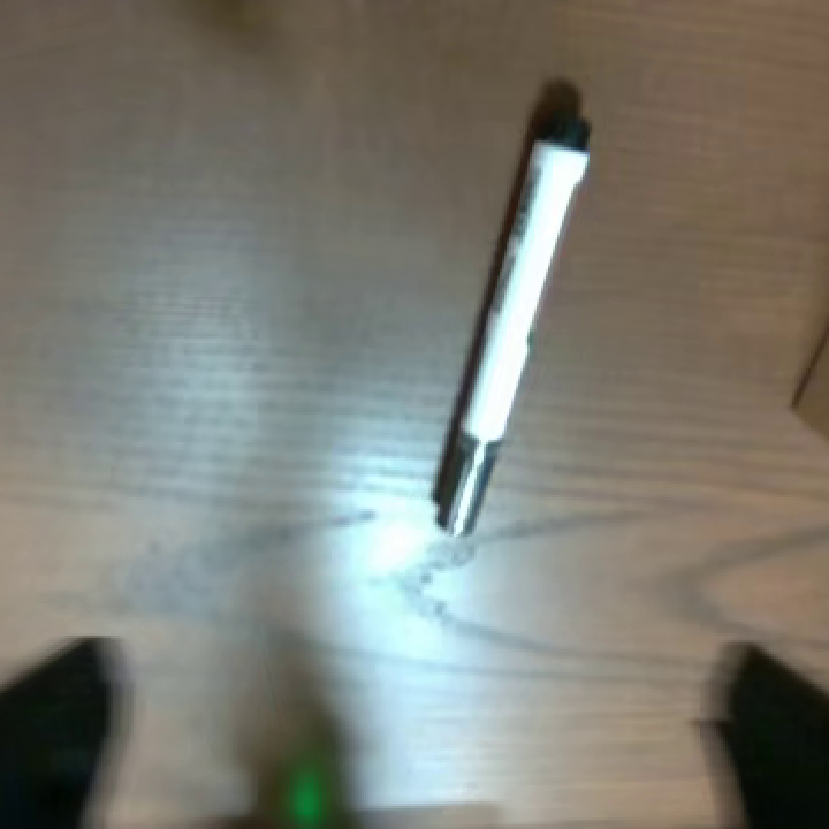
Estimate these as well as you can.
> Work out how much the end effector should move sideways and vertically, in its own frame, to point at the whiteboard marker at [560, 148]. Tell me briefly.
You'd move 41 mm to the right and 48 mm up.
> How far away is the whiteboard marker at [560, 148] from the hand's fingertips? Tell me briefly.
Looks like 160 mm.
